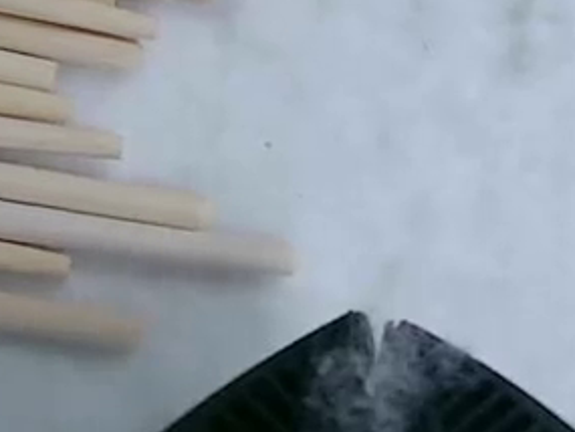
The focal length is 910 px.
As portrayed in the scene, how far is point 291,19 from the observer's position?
0.548 ft

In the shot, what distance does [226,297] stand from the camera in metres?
0.156

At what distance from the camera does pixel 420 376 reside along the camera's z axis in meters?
0.118

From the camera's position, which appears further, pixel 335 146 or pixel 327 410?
pixel 335 146

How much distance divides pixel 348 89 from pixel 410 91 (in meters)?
0.012

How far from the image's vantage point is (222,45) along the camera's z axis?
6.48 inches

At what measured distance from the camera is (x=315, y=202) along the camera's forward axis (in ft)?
0.528

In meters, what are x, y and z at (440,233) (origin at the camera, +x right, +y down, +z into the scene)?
(0.027, 0.003, 0.162)

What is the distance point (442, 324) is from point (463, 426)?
0.051 m

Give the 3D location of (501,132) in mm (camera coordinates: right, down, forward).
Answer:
(40, -16, 167)

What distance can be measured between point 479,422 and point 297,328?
53 millimetres

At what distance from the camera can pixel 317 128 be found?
164 millimetres

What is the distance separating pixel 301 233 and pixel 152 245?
2.5 cm

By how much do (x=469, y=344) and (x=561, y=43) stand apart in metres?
0.062

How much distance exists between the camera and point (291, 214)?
0.160m

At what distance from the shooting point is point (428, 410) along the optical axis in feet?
0.374

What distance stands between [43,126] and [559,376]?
97mm

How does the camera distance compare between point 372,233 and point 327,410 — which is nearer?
point 327,410

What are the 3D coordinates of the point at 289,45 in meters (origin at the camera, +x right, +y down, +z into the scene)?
(0.000, -0.031, 0.166)

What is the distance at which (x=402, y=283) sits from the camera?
15.9cm
